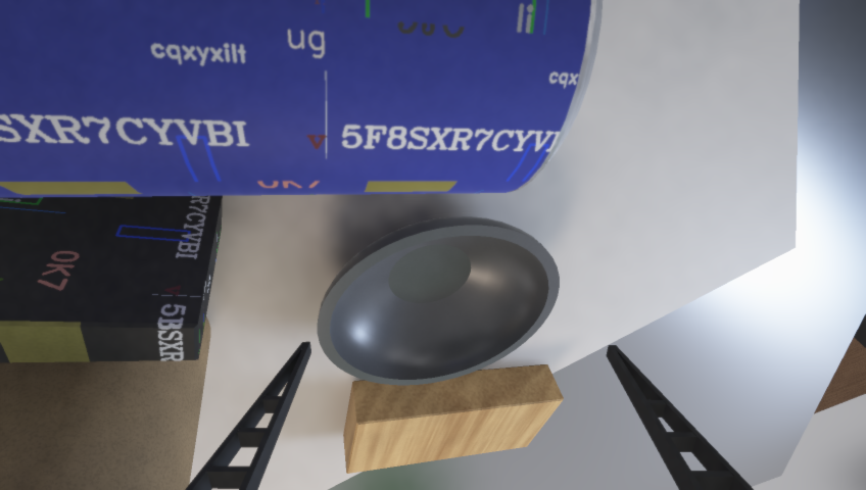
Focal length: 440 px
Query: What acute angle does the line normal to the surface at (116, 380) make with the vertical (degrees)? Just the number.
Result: 90
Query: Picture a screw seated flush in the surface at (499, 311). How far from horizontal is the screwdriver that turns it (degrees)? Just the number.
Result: 49
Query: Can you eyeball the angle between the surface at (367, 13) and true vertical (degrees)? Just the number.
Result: 66
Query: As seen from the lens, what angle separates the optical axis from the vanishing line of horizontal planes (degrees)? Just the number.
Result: 45
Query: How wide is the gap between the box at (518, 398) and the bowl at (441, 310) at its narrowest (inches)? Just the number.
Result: 1.4
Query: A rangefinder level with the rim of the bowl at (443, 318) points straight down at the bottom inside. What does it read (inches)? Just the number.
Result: 1.0
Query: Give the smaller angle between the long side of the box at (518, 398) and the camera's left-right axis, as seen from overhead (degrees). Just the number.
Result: 12
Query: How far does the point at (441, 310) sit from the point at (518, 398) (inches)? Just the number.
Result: 3.4
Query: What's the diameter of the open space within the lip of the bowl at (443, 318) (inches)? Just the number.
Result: 3.5
